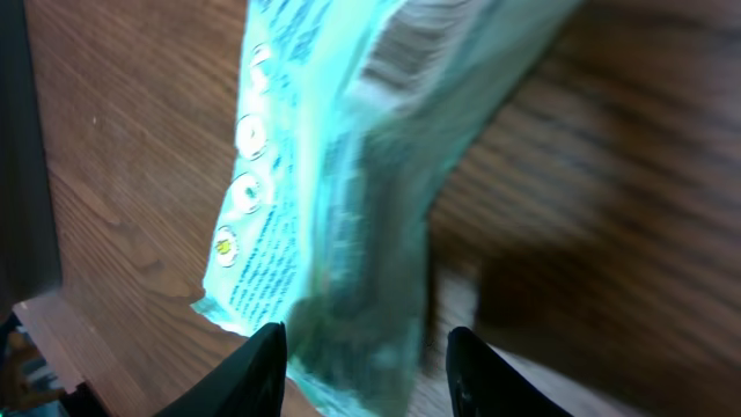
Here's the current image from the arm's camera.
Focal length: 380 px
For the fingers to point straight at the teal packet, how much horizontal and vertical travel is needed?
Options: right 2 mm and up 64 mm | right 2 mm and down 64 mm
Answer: right 2 mm and up 64 mm
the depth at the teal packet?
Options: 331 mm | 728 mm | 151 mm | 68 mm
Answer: 68 mm
